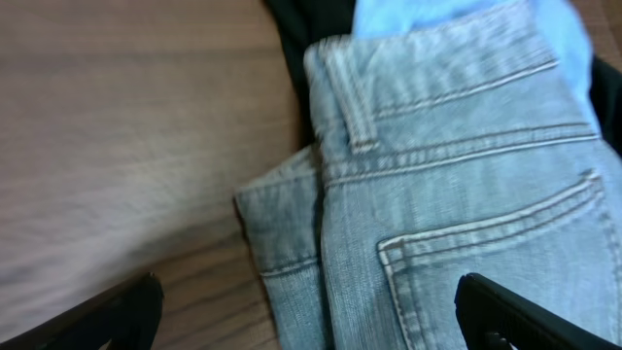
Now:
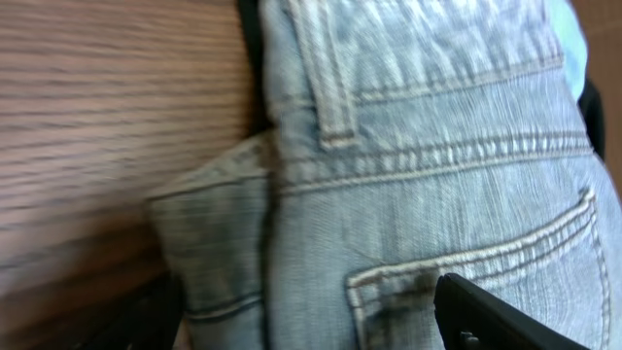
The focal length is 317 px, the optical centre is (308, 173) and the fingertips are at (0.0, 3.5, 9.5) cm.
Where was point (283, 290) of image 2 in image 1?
[332, 251]
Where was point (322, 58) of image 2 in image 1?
[347, 90]
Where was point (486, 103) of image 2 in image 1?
[481, 107]
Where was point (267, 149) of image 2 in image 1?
[314, 156]
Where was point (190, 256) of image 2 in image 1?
[265, 231]
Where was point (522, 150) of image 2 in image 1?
[515, 142]
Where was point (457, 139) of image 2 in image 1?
[455, 138]
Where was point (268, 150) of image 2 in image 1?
[314, 157]
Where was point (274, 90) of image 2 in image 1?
[317, 117]
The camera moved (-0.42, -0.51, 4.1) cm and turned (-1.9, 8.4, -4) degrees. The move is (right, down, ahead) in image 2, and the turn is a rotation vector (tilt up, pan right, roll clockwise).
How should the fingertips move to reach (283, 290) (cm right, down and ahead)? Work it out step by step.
In image 1: (332, 251)
Lens distortion: small
With the camera's turn undone = (332, 251) rotated by (1.9, -8.4, 4) degrees = (280, 240)
Shift in y = 240 - 290 = -50 px
Pixels from centre = 240 - 173 = 67 px
Depth = (focal length * move down - pixels from centre * move ahead) / shift = (317 * (-0.51) - 67 * 4.1) / (-50) = (-161.67 - 274.7) / (-50) = -436.37 / (-50) = 8.7 cm
Right of the camera = (x - centre x) * depth / focal length = (283 - 308) * 8.7 / 317 = -0.7 cm
Down from the camera = (y - centre y) * depth / focal length = (290 - 173) * 8.7 / 317 = 3.2 cm
Offset = (right, down, depth) - fingertips = (-0.7, 3.2, 8.7) - (0.0, 3.5, 9.5) = (-0.7, -0.3, -0.8) cm
If I closed now, would that point be between the fingertips? yes
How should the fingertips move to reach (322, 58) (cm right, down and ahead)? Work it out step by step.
In image 1: (347, 90)
Lens distortion: small
With the camera's turn undone = (347, 90) rotated by (1.9, -8.4, 4) degrees = (307, 81)
Shift in y = 81 - 58 = 23 px
Pixels from centre = 81 - 173 = -92 px
Depth = (focal length * move down - pixels from centre * move ahead) / shift = (317 * (-0.51) - (-92) * 4.1) / 23 = (-161.67 - (-377.2)) / 23 = 215.53 / 23 = 9.4 cm
Right of the camera = (x - centre x) * depth / focal length = (322 - 308) * 9.4 / 317 = 0.4 cm
Down from the camera = (y - centre y) * depth / focal length = (58 - 173) * 9.4 / 317 = -3.4 cm
Offset = (right, down, depth) - fingertips = (0.4, -3.4, 9.4) - (0.0, 3.5, 9.5) = (0.4, -6.9, -0.1) cm
If I closed now, would that point be between the fingertips? no
